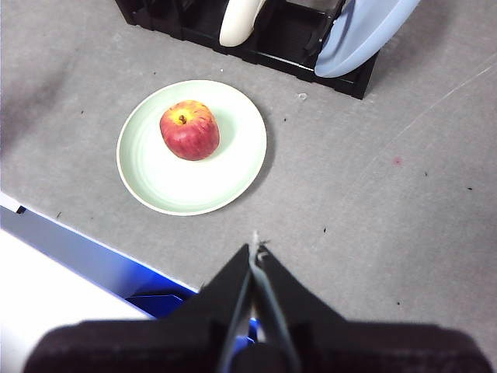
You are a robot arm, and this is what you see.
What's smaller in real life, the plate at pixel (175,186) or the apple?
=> apple
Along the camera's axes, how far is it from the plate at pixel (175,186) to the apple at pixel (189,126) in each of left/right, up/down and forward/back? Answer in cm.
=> right 2.7 / up 7.2 / back 4.5
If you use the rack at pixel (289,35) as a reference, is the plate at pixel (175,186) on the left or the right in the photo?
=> left
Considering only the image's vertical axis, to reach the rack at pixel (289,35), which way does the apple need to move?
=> up
